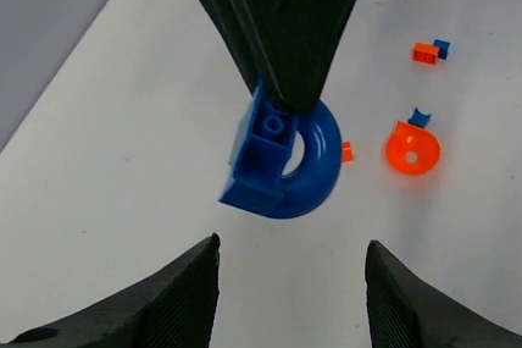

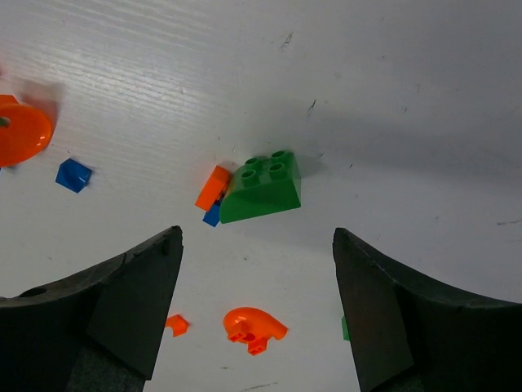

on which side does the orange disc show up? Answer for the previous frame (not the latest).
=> right
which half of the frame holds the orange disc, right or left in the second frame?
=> left
